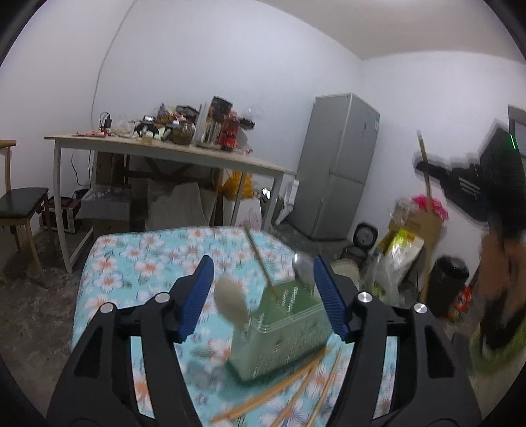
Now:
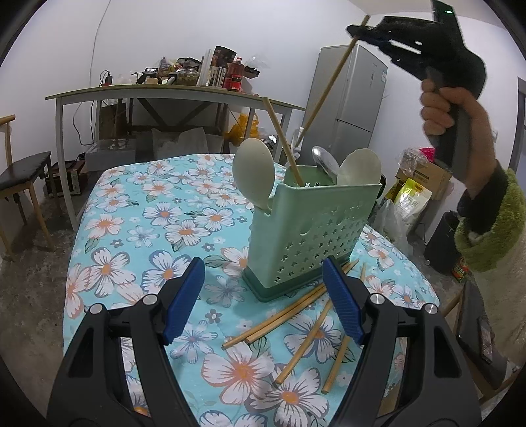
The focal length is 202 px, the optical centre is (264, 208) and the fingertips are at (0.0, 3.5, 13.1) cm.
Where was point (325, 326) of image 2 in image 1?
[295, 408]
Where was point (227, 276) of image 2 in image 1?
[212, 366]
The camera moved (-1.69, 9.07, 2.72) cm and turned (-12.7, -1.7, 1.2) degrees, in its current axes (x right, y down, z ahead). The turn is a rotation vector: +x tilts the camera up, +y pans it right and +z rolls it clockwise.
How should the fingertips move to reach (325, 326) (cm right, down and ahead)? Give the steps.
In image 1: (295, 408)
Lens distortion: too large to triangulate
Depth ≈ 19.6 cm
Right of the camera ≈ 7.1 cm
Down from the camera ≈ 13.5 cm
Offset = (right, down, depth) - fingertips = (7.1, 13.5, 19.6) - (0.0, 3.5, 13.1) = (7.1, 10.0, 6.5) cm
If I closed now, would that point be between the fingertips? no
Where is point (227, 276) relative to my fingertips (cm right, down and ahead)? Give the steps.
In image 1: (212, 366)
Lens distortion: too large to triangulate
Depth ≈ 23.9 cm
Right of the camera ≈ -4.6 cm
Down from the camera ≈ 8.4 cm
Offset = (right, down, depth) - fingertips = (-4.6, 8.4, 23.9) - (0.0, 3.5, 13.1) = (-4.6, 4.9, 10.8) cm
If I closed now, would that point be between the fingertips? no
